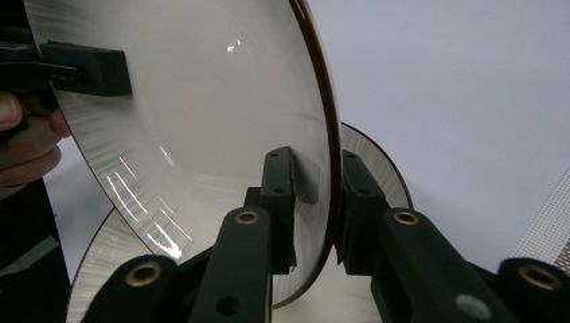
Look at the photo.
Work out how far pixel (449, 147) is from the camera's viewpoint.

7.6 in

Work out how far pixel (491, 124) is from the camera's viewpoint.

7.7 in

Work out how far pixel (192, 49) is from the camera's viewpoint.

5.2 in

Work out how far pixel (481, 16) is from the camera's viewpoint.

11.6 in

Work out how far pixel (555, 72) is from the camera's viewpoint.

8.4 in

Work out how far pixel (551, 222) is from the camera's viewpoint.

5.7 in

